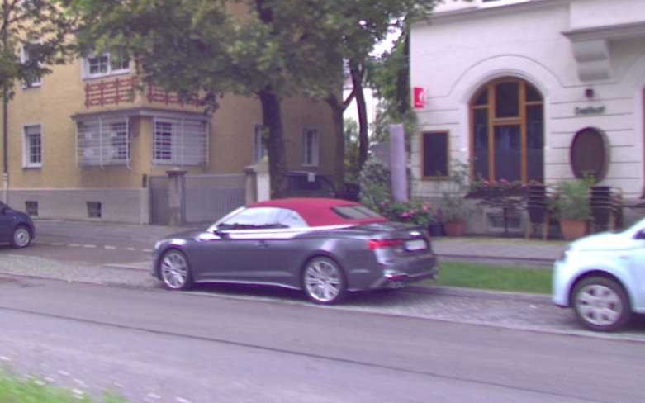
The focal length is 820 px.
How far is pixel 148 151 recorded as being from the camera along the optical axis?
27373 mm

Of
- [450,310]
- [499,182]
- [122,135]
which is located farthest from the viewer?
[122,135]

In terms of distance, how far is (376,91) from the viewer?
83.5 feet

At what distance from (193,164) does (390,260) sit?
19.2 meters

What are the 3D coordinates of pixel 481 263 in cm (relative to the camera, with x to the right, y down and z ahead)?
(285, 108, 1565)

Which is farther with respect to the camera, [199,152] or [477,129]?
[199,152]

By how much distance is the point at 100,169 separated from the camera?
2827 centimetres

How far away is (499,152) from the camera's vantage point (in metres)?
20.6

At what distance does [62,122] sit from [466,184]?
15937 mm

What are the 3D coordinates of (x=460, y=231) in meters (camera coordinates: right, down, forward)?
(3.24, 0.69, 20.44)

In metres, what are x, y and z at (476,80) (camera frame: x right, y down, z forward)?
(3.67, -2.86, 20.53)

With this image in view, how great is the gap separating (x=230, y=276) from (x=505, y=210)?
9.93 metres

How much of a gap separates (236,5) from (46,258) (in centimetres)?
739

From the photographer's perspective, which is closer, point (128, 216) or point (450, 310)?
point (450, 310)

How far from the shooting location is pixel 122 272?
619 inches

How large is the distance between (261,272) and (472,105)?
10.6 m

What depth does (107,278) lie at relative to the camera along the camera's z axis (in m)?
14.7

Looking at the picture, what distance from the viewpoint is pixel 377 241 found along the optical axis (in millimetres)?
10941

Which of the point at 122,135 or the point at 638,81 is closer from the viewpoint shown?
the point at 638,81

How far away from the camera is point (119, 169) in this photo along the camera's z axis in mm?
27697

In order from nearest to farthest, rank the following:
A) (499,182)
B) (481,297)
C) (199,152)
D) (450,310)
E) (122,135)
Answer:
(450,310)
(481,297)
(499,182)
(122,135)
(199,152)

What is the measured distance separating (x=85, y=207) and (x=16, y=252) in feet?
28.8

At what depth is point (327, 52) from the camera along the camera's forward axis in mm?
13748
